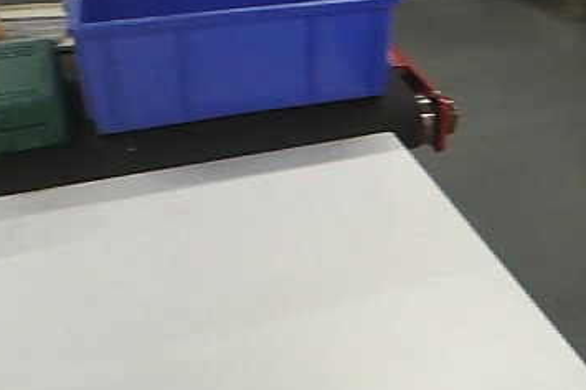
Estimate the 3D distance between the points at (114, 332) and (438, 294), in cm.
35.4
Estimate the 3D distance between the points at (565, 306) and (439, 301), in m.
1.20
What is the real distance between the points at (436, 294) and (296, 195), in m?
0.28
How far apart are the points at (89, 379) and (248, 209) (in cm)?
33.2
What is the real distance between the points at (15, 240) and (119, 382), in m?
0.33
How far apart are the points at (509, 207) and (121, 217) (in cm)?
155.5
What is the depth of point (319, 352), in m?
0.84
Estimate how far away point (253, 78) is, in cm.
122.9
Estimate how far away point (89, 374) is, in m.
0.81
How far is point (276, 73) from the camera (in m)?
1.25
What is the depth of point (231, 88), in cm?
122.5
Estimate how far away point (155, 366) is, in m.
0.82
